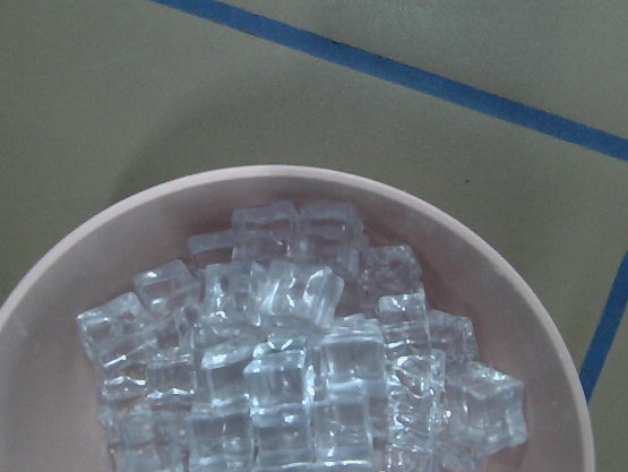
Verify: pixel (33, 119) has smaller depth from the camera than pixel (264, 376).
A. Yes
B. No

B

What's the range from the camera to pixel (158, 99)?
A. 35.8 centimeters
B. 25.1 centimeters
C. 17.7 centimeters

B

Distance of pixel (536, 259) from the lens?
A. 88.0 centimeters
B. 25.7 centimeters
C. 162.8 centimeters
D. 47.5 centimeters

B

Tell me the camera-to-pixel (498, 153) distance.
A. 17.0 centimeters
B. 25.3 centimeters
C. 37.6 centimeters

B

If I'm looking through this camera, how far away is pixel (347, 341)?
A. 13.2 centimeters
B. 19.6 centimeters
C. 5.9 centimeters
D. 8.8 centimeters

B

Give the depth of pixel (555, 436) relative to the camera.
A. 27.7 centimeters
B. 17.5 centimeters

B

